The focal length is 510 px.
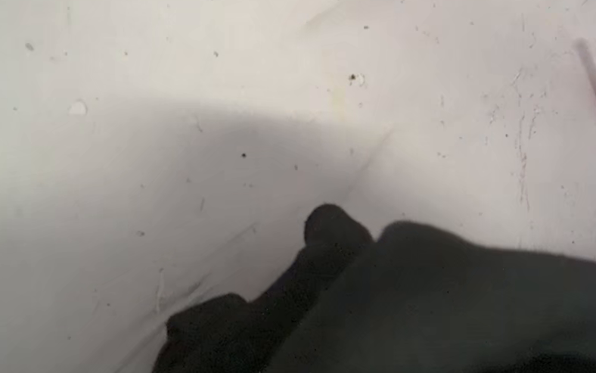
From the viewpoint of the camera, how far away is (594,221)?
296 millimetres

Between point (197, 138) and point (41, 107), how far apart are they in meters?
0.04

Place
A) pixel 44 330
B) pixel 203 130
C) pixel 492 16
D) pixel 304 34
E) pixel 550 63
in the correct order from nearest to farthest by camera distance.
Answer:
pixel 44 330
pixel 203 130
pixel 304 34
pixel 492 16
pixel 550 63

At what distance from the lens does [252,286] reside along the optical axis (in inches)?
5.74

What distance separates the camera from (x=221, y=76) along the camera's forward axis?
0.16 metres

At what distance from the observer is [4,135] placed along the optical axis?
0.11 meters

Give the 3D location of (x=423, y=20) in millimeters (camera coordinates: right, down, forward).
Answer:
(52, -68, 243)

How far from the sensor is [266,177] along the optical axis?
0.524 ft

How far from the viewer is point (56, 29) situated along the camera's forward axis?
126mm

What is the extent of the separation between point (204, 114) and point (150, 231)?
3.9 centimetres

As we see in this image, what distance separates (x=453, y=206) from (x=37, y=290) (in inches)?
6.47

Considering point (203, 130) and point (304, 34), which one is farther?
point (304, 34)

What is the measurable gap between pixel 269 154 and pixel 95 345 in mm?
77

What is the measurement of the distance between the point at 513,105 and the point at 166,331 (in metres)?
0.21

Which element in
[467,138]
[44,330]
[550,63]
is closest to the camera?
[44,330]

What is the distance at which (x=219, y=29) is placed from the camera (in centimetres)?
16.3

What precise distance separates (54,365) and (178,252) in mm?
42

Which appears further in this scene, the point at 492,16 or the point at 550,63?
the point at 550,63

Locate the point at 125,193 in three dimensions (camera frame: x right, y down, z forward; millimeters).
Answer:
(-46, 2, 127)

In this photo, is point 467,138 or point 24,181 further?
point 467,138

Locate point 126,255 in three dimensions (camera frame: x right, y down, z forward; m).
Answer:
(-0.044, 0.016, 0.123)

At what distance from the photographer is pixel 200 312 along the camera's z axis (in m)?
0.13

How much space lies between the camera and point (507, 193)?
0.25m
